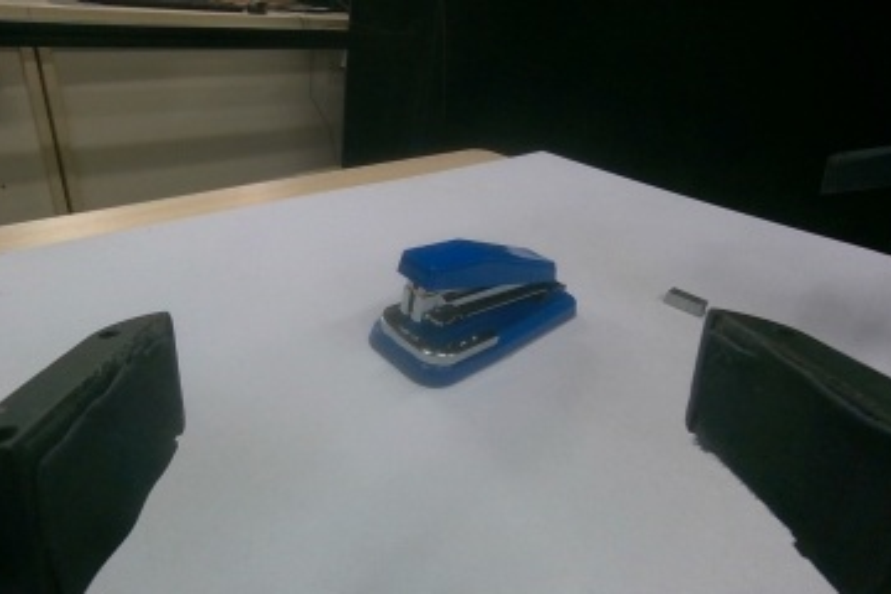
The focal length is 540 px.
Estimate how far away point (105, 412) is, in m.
0.068
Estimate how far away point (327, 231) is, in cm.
42.4
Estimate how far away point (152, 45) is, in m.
1.189
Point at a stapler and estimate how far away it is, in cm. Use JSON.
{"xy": [486, 300], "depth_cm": 29.6}
